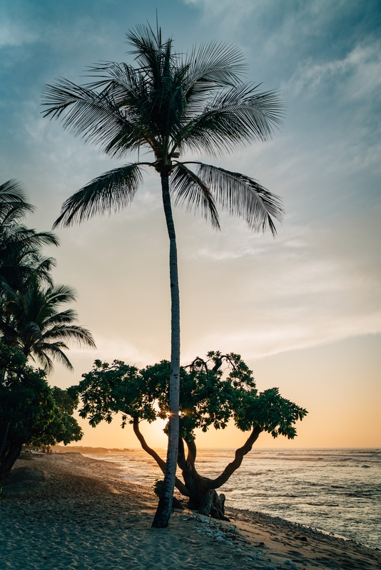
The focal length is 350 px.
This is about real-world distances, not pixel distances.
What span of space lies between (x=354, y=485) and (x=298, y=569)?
82.8ft

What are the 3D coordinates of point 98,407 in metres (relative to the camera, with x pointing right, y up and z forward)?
(-3.40, -4.54, 12.84)

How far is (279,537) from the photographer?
33.9 feet

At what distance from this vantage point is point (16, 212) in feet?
60.8

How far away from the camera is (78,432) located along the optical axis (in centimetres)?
2120

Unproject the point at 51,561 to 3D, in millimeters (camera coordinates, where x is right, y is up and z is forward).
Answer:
(-2526, -5019, 6273)

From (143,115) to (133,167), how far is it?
1.48 metres

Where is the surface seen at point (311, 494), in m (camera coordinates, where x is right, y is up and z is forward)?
(7.96, -13.83, 22.81)

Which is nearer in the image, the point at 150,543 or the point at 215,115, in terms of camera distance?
the point at 150,543

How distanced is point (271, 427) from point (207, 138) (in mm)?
8741

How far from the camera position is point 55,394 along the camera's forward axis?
1920 cm

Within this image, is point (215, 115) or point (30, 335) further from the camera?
point (30, 335)

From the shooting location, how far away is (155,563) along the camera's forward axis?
20.4 ft

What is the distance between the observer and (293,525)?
13.6 metres

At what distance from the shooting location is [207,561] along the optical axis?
6.45 m

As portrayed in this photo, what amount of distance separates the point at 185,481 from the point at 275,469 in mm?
37304

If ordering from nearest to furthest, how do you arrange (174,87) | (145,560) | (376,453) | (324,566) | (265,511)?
(145,560) → (324,566) → (174,87) → (265,511) → (376,453)

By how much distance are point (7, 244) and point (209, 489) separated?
15.7m

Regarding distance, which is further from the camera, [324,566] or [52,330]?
[52,330]

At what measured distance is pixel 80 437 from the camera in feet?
69.5

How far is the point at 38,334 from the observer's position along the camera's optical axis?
55.1 feet

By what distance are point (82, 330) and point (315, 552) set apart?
15.9 m

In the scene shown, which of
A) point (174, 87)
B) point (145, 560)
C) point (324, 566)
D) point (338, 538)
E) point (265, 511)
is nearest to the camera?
point (145, 560)
